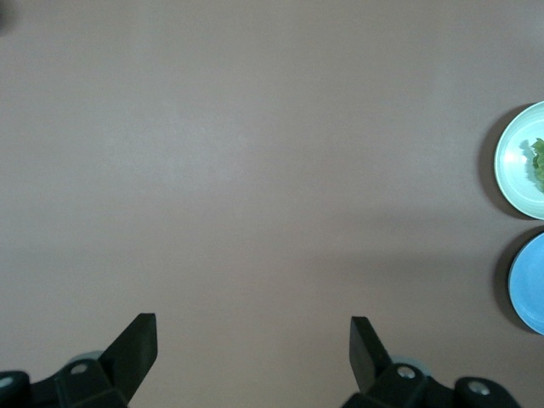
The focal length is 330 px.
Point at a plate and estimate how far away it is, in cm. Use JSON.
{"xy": [518, 183], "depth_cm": 54.6}
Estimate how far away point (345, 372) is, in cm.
58.5
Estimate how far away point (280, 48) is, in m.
0.552
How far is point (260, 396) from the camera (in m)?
0.594
